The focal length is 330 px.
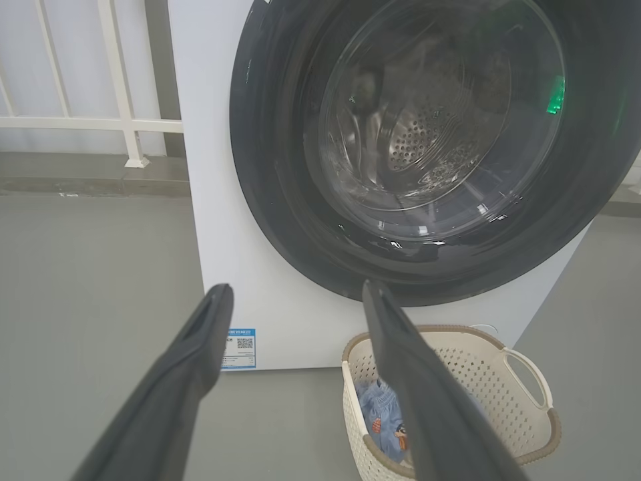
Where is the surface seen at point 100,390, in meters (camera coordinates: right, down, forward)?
(-0.373, 0.255, 0.543)

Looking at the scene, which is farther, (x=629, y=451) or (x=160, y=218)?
(x=160, y=218)

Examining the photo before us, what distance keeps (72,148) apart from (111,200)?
0.263 m

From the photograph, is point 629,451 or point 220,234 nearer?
point 220,234

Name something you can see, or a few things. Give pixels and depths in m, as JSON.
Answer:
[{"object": "white railing", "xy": [27, 121], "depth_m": 0.981}, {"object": "door", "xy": [275, 173], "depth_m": 0.366}]

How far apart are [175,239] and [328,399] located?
61.1cm

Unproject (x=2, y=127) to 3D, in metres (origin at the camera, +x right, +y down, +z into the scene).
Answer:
(-1.082, -0.385, 1.034)

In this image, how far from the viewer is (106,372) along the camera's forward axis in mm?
573

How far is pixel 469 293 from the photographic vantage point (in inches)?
19.01

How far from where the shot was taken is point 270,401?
56.8 cm

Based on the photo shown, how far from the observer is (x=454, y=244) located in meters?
0.462

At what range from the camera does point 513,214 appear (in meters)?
0.445

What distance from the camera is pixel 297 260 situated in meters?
0.423

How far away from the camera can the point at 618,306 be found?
0.863 m

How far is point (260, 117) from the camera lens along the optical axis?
1.077 ft

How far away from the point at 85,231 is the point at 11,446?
2.008 feet

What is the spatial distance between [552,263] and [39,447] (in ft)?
2.727

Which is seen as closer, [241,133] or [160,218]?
[241,133]
